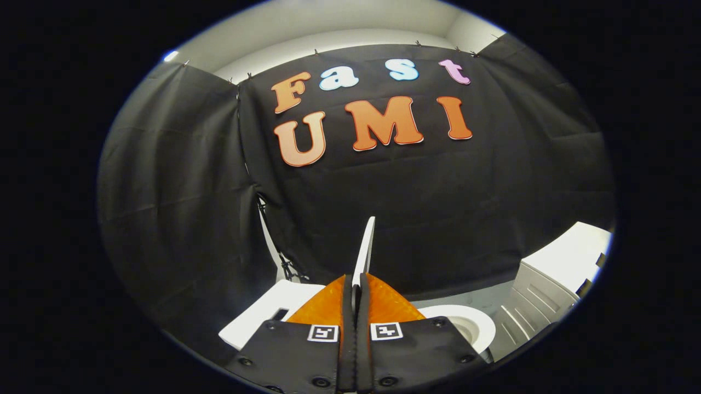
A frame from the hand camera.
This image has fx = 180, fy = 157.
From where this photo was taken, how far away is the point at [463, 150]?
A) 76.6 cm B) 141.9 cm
A
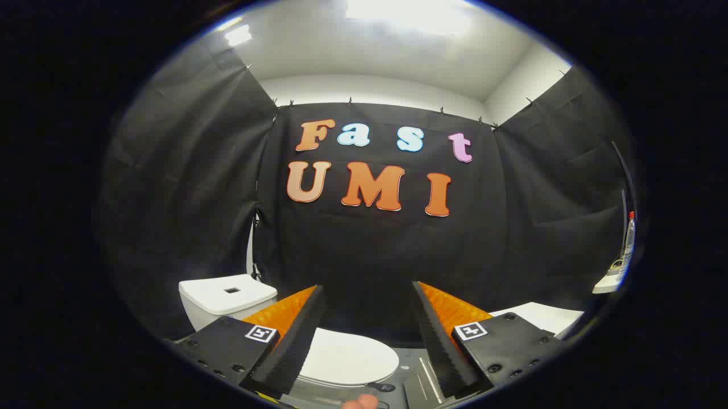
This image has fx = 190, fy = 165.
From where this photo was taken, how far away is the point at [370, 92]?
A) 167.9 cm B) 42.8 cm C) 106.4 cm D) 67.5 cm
A
